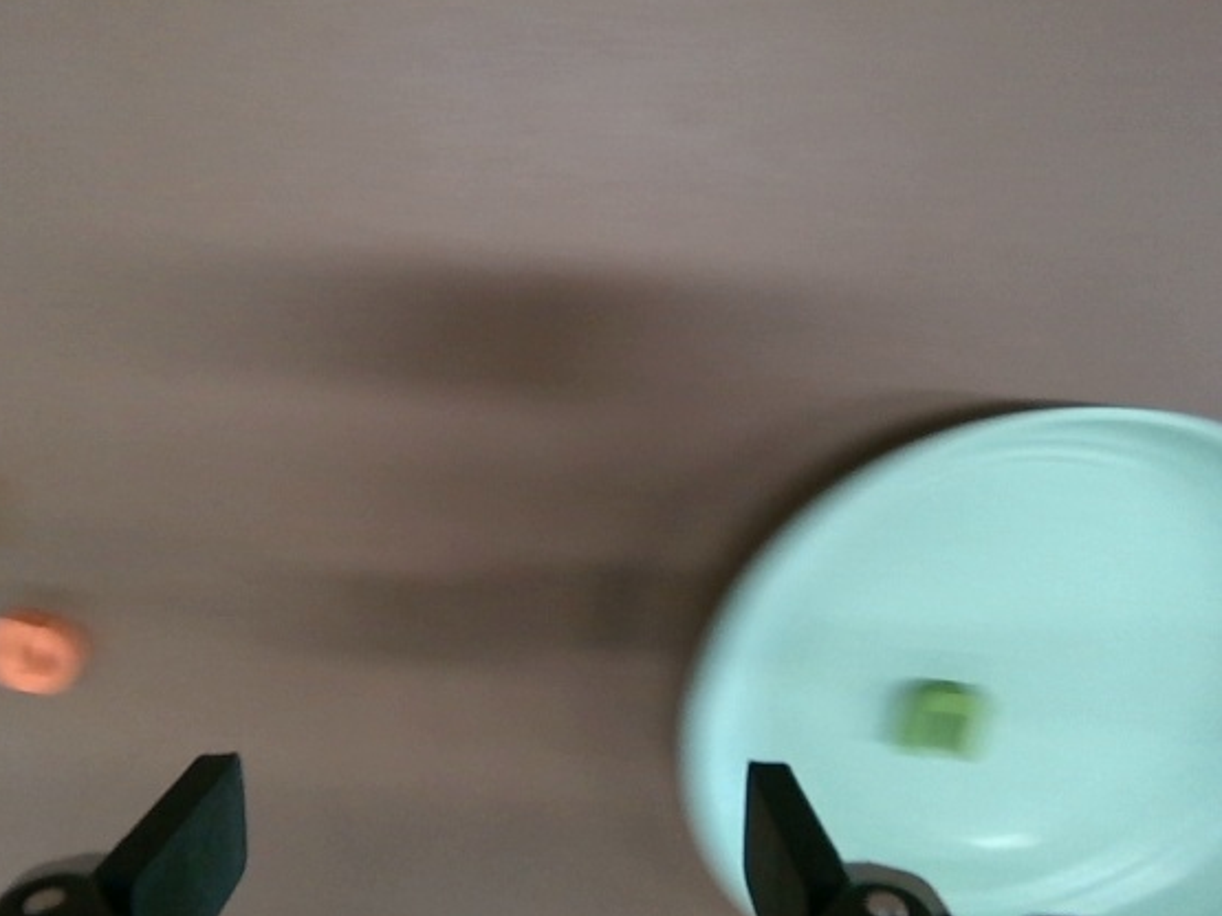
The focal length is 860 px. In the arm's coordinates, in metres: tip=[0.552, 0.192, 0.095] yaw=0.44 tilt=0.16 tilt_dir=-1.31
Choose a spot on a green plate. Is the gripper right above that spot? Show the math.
Green plate: at (1079, 531)
Spot straight below the gripper: (528, 574)
Gap right in the image: about 0.162 m
Gap up in the image: about 0.015 m
Image right, in the arm's axes = (cos(yaw), sin(yaw)) = (cos(0.44), sin(0.44)) = (0.905, 0.426)
Image up, in the arm's axes = (-sin(yaw), cos(yaw)) = (-0.426, 0.905)
Move = gap right * image right + gap up * image up = 0.162 * (0.905, 0.426) + 0.015 * (-0.426, 0.905) = (0.140, 0.083) m
New position = tip + move = (0.552, 0.192) + (0.140, 0.083) = (0.692, 0.275) m
Distance to move = sqrt(0.140^2 + 0.083^2) = 0.163 m
Lined up (within 0.02 m)? 0.163 >= 0.02, so no
